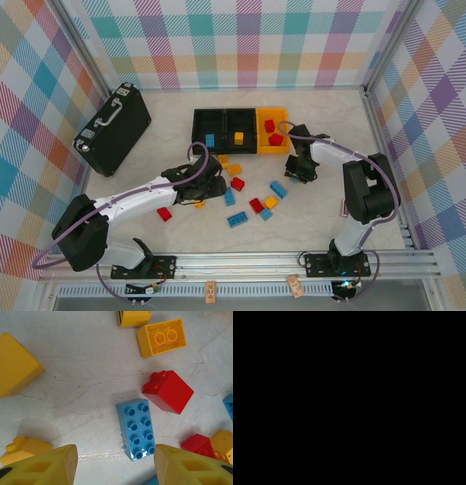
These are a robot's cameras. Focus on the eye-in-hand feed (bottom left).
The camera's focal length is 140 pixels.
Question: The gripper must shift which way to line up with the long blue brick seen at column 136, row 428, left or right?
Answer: Right

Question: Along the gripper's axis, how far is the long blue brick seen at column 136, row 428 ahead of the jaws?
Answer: 52 millimetres

